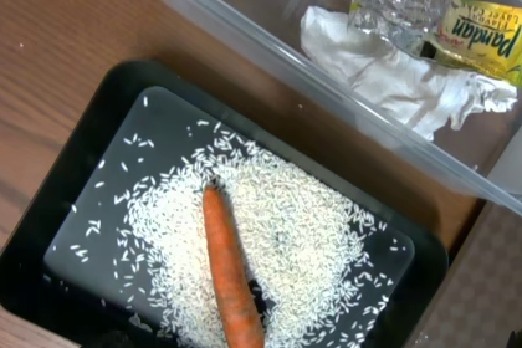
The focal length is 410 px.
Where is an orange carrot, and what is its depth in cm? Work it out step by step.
Position in the image: (242, 326)
Edges: (212, 279), (242, 271)
Size in the image = sqrt((242 - 212)**2 + (279 - 271)**2) = 31 px
Physical size ~ 2.2 cm
Depth = focal length * physical size / size in the image = 410 * 2.2 / 31 = 29.1 cm
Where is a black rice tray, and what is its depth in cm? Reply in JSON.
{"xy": [80, 275], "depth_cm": 29.7}
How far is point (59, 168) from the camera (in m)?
0.266
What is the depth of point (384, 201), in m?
0.333
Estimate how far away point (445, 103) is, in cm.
28.2
